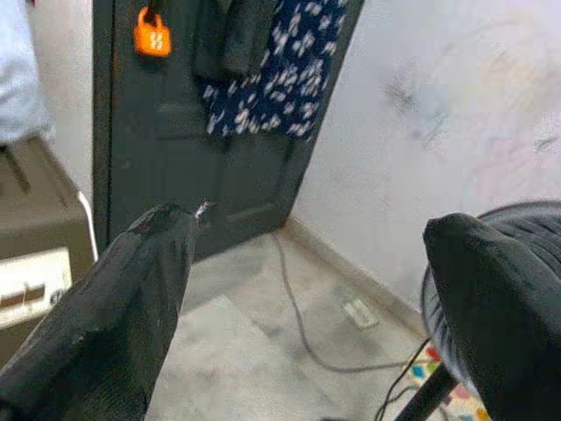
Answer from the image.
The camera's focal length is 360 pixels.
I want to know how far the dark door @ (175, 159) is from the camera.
91.8 cm.
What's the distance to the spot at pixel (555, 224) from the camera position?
36.8 cm.
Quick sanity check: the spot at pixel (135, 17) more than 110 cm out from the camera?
No.
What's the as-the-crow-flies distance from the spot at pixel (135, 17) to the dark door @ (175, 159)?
34.1 cm.
